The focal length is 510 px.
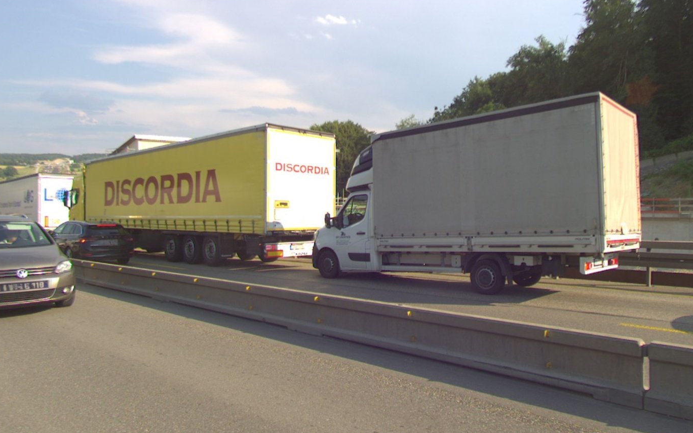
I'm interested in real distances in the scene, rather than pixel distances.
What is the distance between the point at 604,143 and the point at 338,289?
19.5 ft

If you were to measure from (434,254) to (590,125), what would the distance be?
3987mm

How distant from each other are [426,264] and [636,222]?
4.19 metres

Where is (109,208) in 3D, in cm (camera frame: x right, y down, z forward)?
(-971, -32, 2132)

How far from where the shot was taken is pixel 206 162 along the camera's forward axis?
52.1 feet

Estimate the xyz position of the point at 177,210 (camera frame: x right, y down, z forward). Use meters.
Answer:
(-5.60, -0.18, 17.13)

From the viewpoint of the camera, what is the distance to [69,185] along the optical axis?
82.3 ft

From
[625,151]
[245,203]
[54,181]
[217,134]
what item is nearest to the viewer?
[625,151]

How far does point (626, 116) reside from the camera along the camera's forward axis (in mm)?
9197

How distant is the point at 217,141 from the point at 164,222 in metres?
4.12

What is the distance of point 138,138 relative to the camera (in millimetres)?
46776

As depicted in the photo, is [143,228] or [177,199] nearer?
[177,199]

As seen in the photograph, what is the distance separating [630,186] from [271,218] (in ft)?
28.7

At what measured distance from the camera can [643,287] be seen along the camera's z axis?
10418 millimetres

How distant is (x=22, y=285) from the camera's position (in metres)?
8.54

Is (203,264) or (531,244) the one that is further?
(203,264)

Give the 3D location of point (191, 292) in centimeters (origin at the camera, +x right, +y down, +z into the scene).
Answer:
(-258, 124, 861)

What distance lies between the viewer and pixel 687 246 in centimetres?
981

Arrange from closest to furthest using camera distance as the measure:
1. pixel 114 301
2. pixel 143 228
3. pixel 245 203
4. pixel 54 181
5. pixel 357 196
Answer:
1. pixel 114 301
2. pixel 357 196
3. pixel 245 203
4. pixel 143 228
5. pixel 54 181

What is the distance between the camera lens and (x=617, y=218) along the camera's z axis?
8.42 m

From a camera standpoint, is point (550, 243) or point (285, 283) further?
point (285, 283)

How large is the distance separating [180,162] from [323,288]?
28.0 feet

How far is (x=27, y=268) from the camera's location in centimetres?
867
